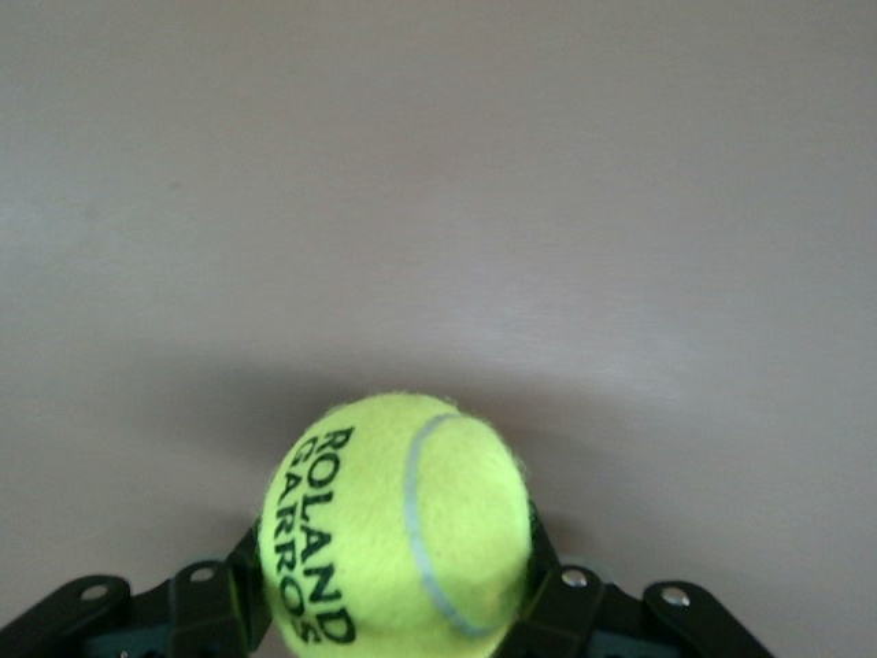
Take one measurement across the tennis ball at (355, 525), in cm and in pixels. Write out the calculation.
Real size ≈ 6.2 cm
Opposite edges: (261, 525), (529, 525)
Size in the image = 529 - 261 = 268 px
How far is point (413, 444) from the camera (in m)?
0.122
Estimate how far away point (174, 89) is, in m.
0.196
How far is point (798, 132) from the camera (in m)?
0.172
